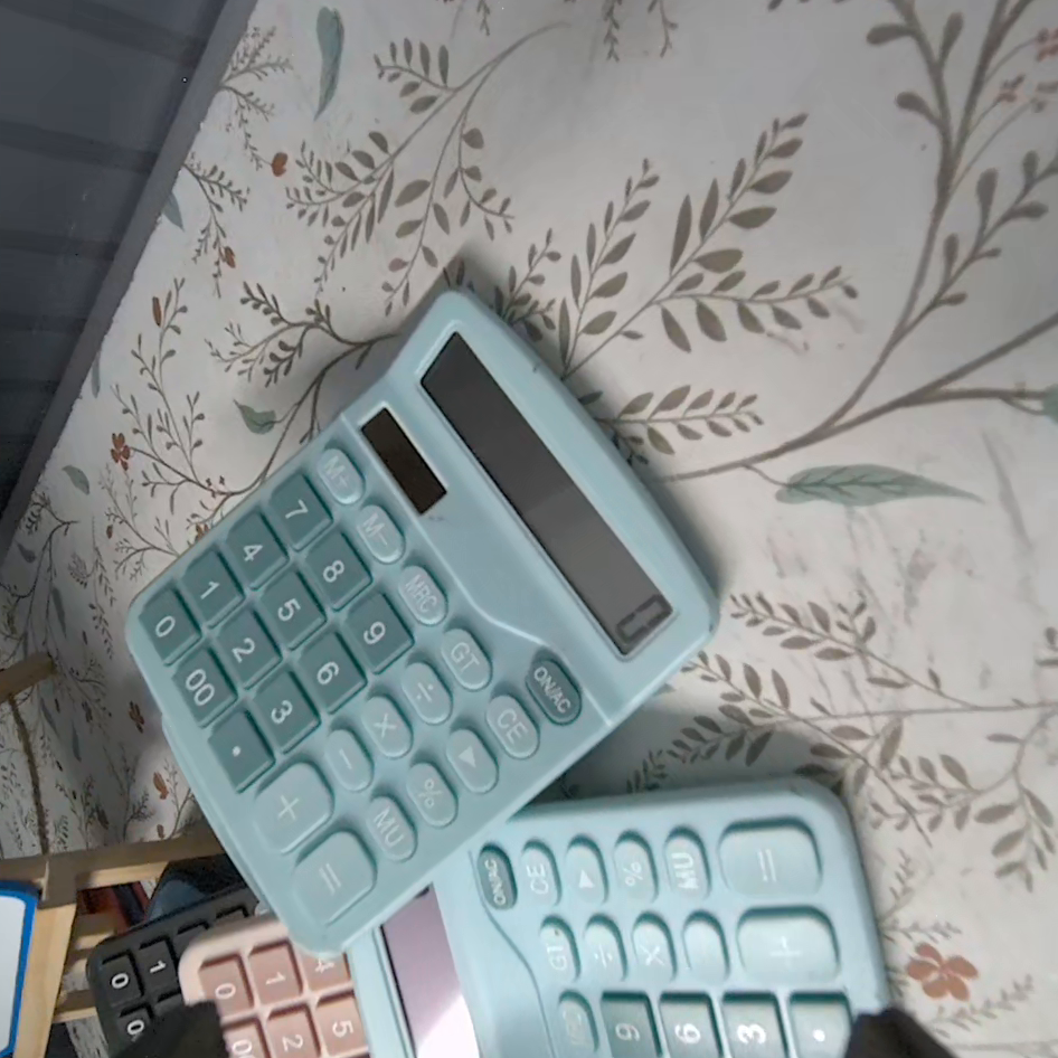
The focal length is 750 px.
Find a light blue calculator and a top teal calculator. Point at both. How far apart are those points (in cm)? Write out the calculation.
Light blue calculator: pixel (614, 992), depth: about 21.5 cm
Top teal calculator: pixel (406, 634), depth: about 22.0 cm
Gap in the image plane: about 11.3 cm
Depth gap = 22.0 - 21.5 = 0.5 cm
Total distance = sqrt(gap in the image plane^2 + depth gap^2) = sqrt(11.3^2 + 0.5^2) = 11.3 cm
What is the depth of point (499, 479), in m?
0.213
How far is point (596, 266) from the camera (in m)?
0.198
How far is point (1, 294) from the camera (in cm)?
35.5
